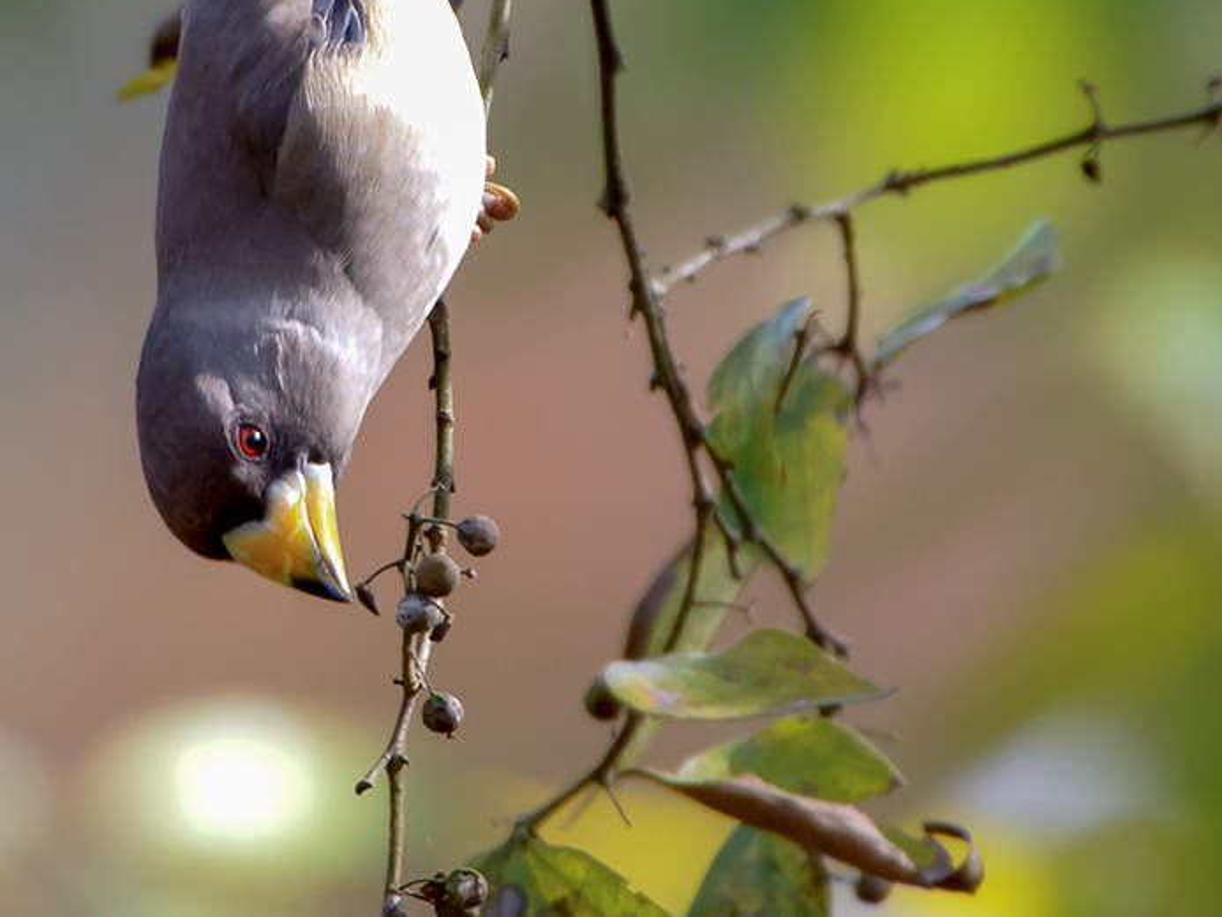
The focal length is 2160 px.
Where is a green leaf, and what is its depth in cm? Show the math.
Position in the image: (739, 679)
Edges: (607, 683), (884, 690)
Span in pixels = √((884 − 607)² + (690 − 683)²) = 277 px
True span ≈ 4.6 cm
Distance = focal length × true span ÷ span in pixels = 2160 × 4.6 ÷ 277 = 35.9 cm
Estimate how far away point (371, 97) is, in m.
0.445
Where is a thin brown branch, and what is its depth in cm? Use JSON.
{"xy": [1005, 163], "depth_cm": 43.6}
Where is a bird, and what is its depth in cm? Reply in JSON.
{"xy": [305, 203], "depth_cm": 43.6}
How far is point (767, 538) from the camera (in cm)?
41.7
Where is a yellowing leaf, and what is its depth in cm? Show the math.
Position in the image: (834, 833)
Edges: (628, 771), (983, 879)
Span in pixels = √((983 − 628)² + (879 − 771)²) = 371 px
True span ≈ 6.1 cm
Distance = focal length × true span ÷ span in pixels = 2160 × 6.1 ÷ 371 = 35.5 cm
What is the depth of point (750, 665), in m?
0.360
